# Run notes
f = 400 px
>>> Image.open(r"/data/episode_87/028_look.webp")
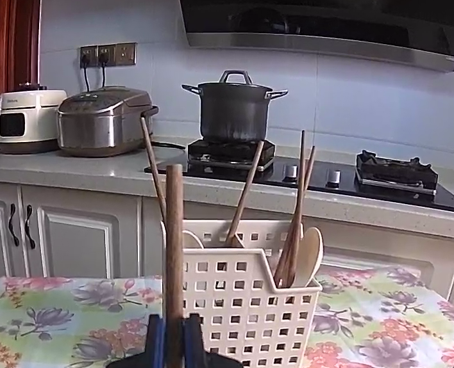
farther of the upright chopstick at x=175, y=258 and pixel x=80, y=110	Pixel x=80, y=110.
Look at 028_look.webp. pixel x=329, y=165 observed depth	1221 millimetres.
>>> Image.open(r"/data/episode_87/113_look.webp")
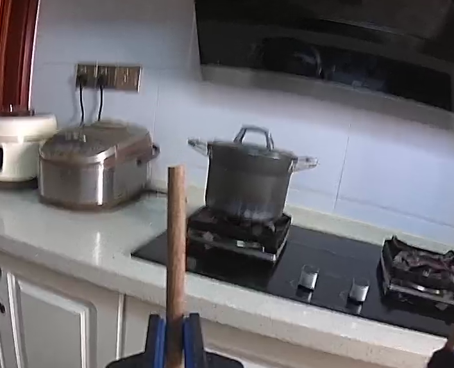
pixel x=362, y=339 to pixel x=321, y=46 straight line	696 millimetres.
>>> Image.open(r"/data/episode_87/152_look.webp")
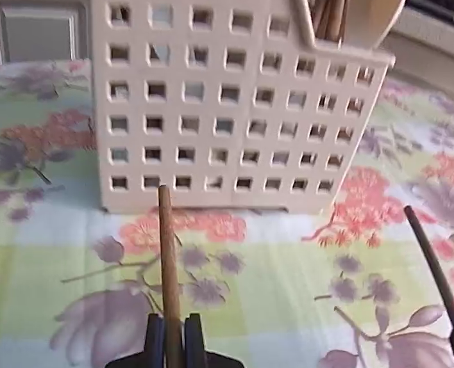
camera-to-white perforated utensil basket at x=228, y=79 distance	177 millimetres.
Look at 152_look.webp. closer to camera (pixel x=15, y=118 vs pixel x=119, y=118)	Pixel x=119, y=118.
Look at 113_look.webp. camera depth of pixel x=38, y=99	1388 millimetres.
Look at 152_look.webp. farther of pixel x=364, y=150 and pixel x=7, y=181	Pixel x=364, y=150.
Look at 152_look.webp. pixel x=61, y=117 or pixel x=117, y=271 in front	Pixel x=117, y=271.
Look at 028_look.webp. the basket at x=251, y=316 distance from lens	355 millimetres.
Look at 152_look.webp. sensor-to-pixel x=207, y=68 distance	172 millimetres.
